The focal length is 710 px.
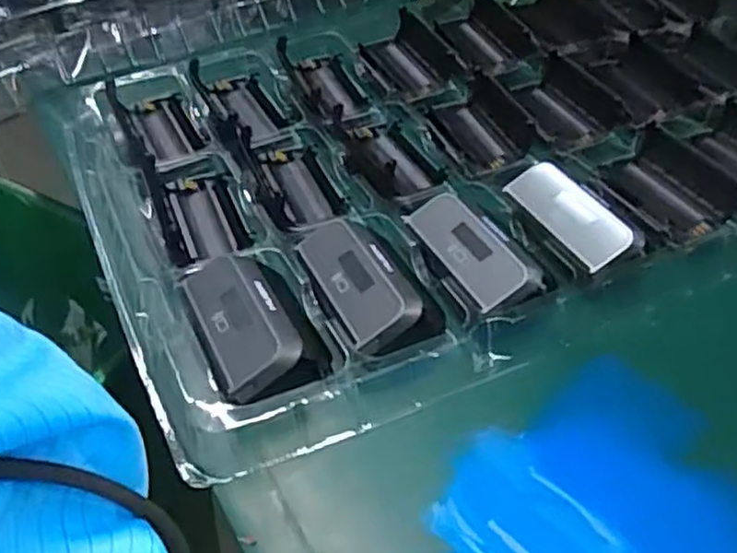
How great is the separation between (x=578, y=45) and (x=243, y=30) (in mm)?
260

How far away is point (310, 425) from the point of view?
0.966 feet

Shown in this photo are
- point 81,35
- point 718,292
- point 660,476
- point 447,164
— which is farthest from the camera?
point 81,35

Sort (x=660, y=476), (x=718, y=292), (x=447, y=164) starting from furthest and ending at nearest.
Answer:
(x=447, y=164), (x=718, y=292), (x=660, y=476)

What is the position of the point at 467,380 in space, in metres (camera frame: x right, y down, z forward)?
(0.043, 0.045, 0.311)

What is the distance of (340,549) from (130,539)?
9.7 cm

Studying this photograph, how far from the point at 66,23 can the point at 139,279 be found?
0.265 m

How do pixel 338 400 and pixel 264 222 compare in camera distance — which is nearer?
pixel 338 400

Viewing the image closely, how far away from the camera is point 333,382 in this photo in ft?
0.938

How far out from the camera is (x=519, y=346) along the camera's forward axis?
32.2cm

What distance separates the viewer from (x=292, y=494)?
27.5cm

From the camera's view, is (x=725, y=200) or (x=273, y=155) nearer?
(x=725, y=200)

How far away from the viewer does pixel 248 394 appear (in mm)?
285

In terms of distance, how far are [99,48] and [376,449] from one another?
386mm

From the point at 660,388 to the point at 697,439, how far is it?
0.086 feet

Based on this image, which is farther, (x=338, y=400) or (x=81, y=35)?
(x=81, y=35)

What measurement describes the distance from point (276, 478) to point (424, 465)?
59 millimetres

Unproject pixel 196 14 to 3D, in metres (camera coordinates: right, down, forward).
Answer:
(-0.131, -0.200, 0.540)

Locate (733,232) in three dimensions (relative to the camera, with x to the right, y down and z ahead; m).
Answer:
(0.187, -0.022, 0.367)

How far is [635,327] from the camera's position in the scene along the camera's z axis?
0.337m

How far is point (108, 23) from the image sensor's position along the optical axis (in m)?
0.515

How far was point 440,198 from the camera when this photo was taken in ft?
1.189

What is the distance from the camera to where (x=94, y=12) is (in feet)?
1.673
